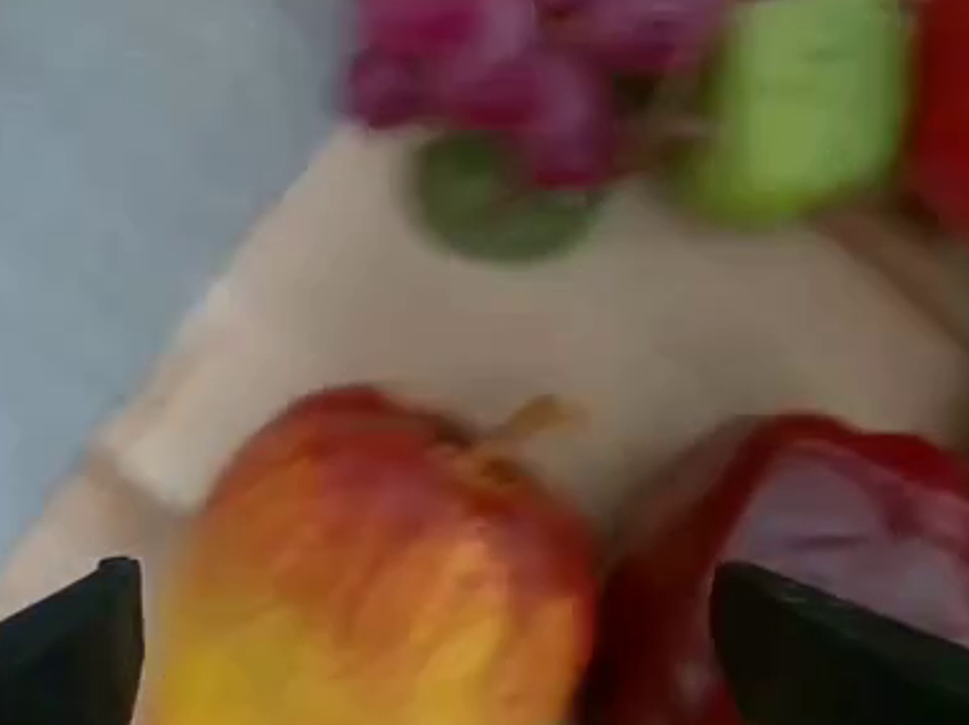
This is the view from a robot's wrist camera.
Ranked by vertical place in the image, with rank 1 nearest the top edge, which of the dark red fruit at (858, 527) or the yellow-red apple has the lower-numbered rank? the dark red fruit
Which way should the dark red fruit at (858, 527) slide to reach the farther side edge of the photo, left or right? left
If you stood behind the lens, would the yellow-red apple be on your right compared to the dark red fruit at (858, 527)? no
